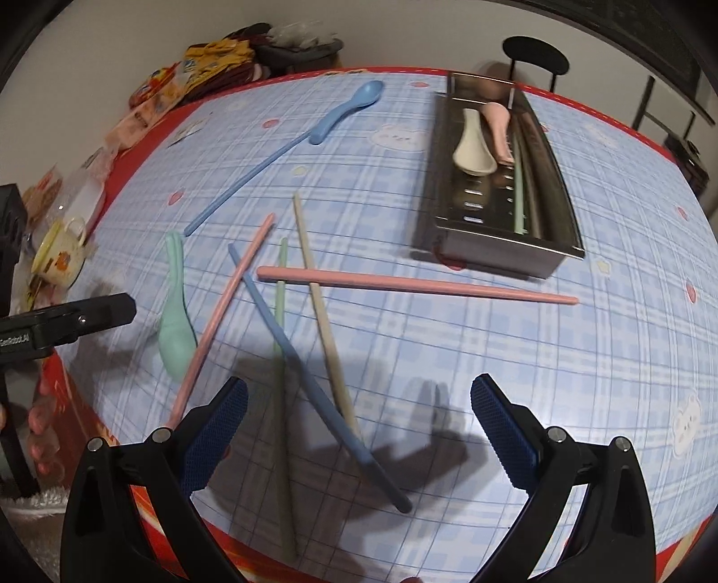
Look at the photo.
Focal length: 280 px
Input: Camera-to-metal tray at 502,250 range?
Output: About 0.149 m.
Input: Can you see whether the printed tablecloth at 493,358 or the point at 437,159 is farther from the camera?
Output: The point at 437,159.
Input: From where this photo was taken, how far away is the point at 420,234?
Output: About 0.191 m.
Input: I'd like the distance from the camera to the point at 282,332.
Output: About 0.175 m.
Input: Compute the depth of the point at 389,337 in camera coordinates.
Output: About 0.163 m.
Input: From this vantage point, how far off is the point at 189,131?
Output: About 0.373 m.
